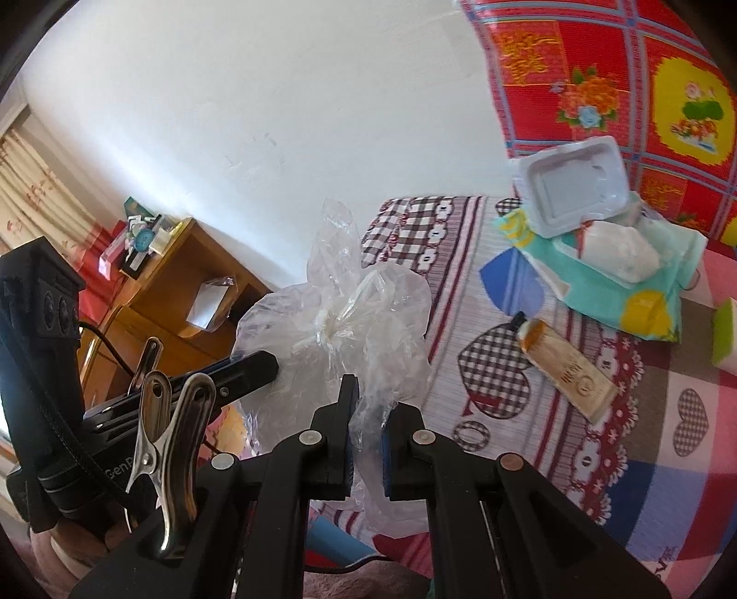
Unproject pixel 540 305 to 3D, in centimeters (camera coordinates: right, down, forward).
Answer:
(15.4, -0.3, 22.4)

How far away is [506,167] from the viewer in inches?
10.68

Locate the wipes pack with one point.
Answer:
(613, 272)

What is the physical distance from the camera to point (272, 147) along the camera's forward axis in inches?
15.81

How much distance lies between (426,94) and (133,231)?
135.0 cm

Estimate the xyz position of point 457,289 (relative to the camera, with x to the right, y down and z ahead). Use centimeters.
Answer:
(8.7, -2.0, 27.3)

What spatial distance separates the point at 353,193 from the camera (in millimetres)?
436

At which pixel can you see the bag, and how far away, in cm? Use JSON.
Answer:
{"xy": [350, 332], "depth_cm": 13.2}

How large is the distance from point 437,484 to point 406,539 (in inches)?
6.91

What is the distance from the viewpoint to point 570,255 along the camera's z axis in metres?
0.209

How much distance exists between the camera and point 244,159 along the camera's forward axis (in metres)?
0.457

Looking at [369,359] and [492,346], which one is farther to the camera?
[492,346]

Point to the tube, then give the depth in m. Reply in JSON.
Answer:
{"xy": [567, 369], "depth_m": 0.183}

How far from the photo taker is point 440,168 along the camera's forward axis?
12.60 inches

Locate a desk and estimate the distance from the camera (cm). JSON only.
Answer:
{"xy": [166, 304], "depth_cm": 114.5}

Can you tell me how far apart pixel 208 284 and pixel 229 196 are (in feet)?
2.595

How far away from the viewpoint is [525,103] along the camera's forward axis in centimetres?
18.3

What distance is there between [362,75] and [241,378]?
31.9 cm

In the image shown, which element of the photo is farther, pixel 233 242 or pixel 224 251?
pixel 224 251

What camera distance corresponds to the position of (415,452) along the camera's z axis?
76mm

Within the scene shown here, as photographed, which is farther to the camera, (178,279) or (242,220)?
(178,279)
